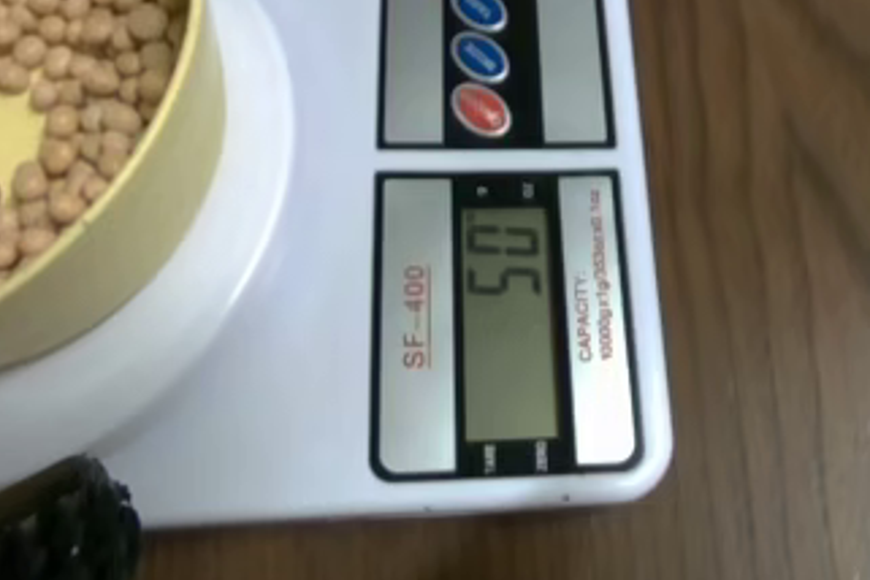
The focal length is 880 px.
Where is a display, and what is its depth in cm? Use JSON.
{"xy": [508, 388], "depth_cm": 18.5}
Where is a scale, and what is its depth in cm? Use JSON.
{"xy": [380, 348], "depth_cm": 18.6}
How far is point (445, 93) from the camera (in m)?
0.212
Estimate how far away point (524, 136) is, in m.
0.210
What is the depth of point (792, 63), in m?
0.236
